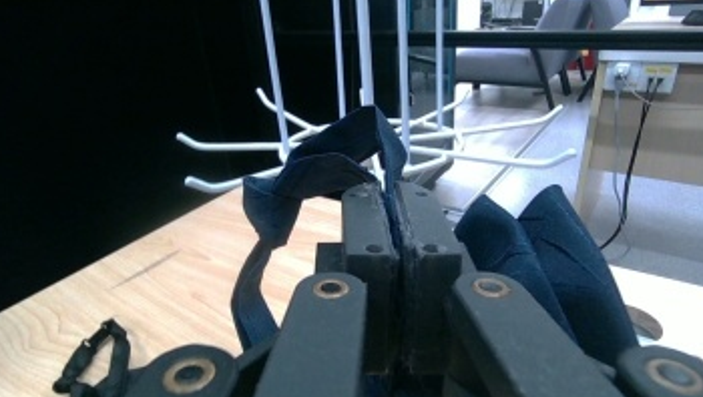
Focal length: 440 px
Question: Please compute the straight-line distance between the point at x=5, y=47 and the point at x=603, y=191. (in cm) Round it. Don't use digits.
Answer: one hundred seventy-three centimetres

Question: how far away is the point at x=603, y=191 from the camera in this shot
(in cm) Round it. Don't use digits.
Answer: one hundred fifty-one centimetres

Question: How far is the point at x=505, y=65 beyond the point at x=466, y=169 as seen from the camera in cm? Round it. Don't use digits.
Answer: seventy-two centimetres

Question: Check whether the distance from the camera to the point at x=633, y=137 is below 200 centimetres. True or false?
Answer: true

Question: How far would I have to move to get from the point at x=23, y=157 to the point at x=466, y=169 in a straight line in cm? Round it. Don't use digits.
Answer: one hundred eighty-four centimetres

